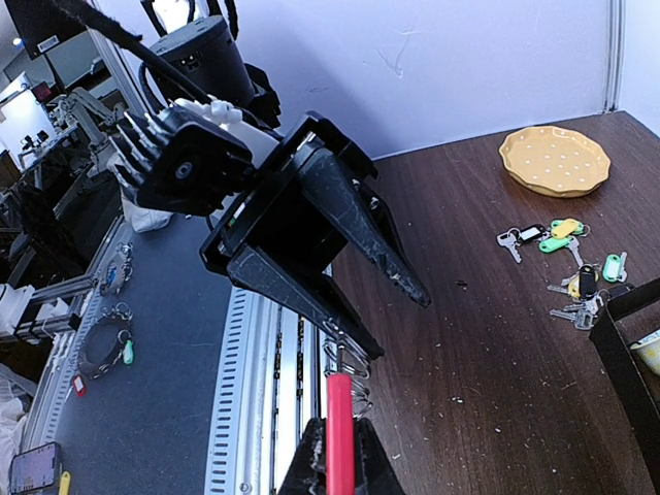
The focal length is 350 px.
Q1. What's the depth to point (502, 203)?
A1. Around 48.1 cm

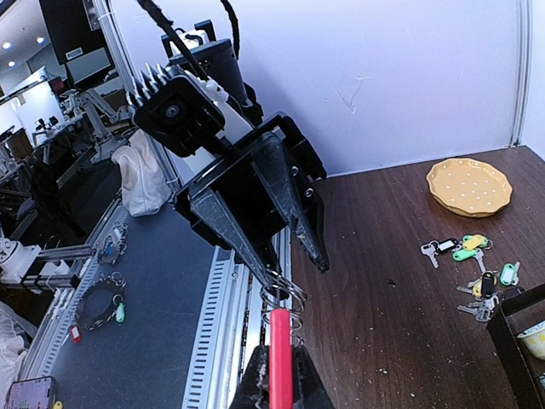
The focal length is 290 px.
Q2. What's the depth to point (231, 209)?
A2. Around 16.8 cm

